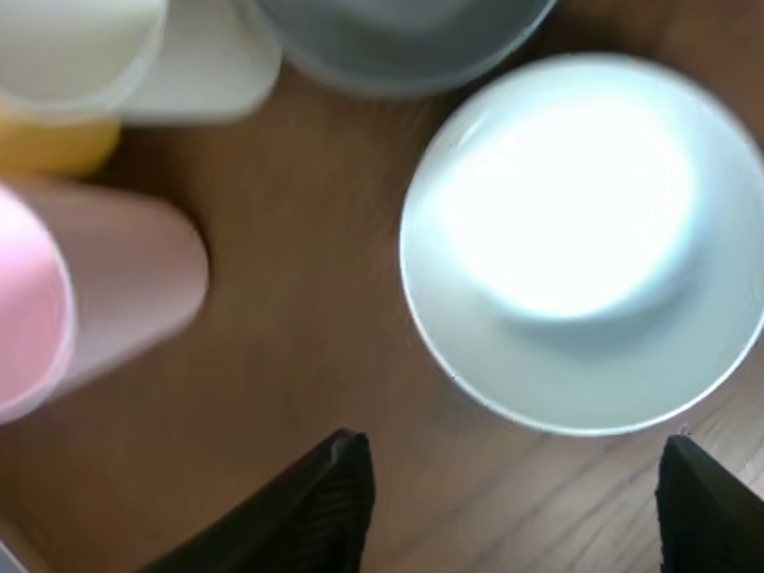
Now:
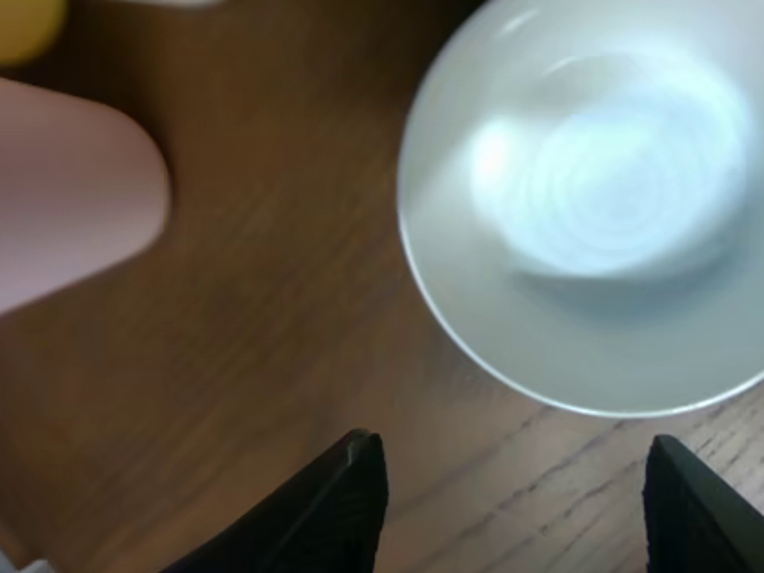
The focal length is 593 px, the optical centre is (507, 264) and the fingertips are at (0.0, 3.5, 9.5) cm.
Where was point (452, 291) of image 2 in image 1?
[449, 337]
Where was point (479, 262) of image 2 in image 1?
[472, 313]
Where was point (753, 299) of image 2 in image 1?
[704, 328]
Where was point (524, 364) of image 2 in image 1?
[515, 394]
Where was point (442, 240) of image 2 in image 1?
[440, 292]
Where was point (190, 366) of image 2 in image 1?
[228, 419]
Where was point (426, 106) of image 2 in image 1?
[420, 186]
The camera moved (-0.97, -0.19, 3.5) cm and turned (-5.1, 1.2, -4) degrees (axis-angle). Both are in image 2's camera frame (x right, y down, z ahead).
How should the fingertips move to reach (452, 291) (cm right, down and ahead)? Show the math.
Match in image 1: (449, 337)
Lens distortion: small
Without the rotation = (449, 337) rotated by (5.1, -1.2, 4) degrees = (434, 279)
Disparity in x = 434 - 452 = -18 px
Pixels from centre = 434 - 507 = -73 px
Depth = (focal length * move right - pixels from centre * move ahead) / disparity = (593 * (-0.97) - (-73) * 3.5) / (-18) = (-575.21 - (-255.5)) / (-18) = -319.71 / (-18) = 17.8 cm
Right of the camera = (x - centre x) * depth / focal length = (452 - 507) * 17.8 / 593 = -1.7 cm
Down from the camera = (y - centre y) * depth / focal length = (291 - 264) * 17.8 / 593 = 0.8 cm
Offset = (right, down, depth) - fingertips = (-1.7, 0.8, 17.8) - (0.0, 3.5, 9.5) = (-1.7, -2.7, 8.3) cm
Would closing now pinch that exact spot? no
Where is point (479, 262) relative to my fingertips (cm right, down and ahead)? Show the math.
Match in image 1: (472, 313)
Lens distortion: small
Without the rotation = (472, 313) rotated by (5.1, -1.2, 4) degrees = (458, 257)
Disparity in x = 458 - 479 = -21 px
Pixels from centre = 458 - 507 = -49 px
Depth = (focal length * move right - pixels from centre * move ahead) / disparity = (593 * (-0.97) - (-49) * 3.5) / (-21) = (-575.21 - (-171.5)) / (-21) = -403.71 / (-21) = 19.2 cm
Right of the camera = (x - centre x) * depth / focal length = (479 - 507) * 19.2 / 593 = -0.9 cm
Down from the camera = (y - centre y) * depth / focal length = (262 - 264) * 19.2 / 593 = -0.1 cm
Offset = (right, down, depth) - fingertips = (-0.9, -0.1, 19.2) - (0.0, 3.5, 9.5) = (-0.9, -3.6, 9.7) cm
Would closing now pinch that exact spot? no
